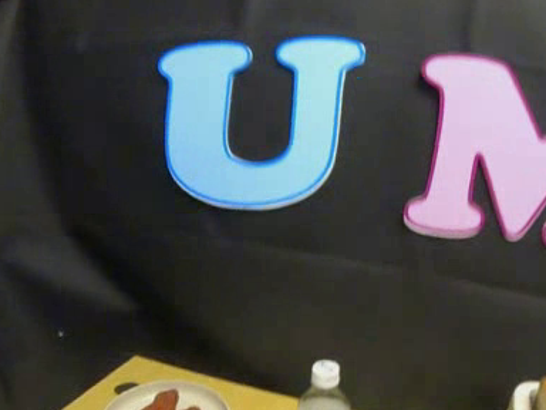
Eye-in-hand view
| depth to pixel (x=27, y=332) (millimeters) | 916 |
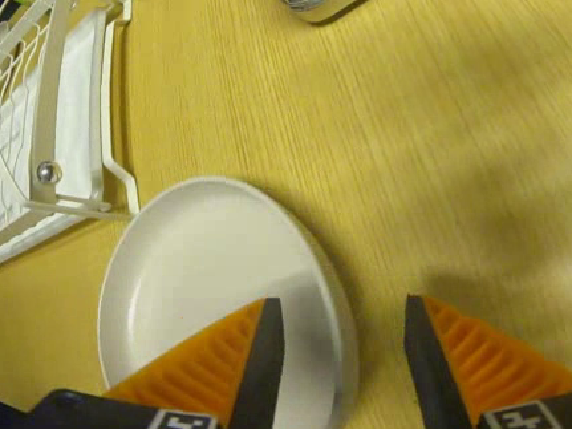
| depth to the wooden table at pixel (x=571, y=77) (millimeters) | 150 |
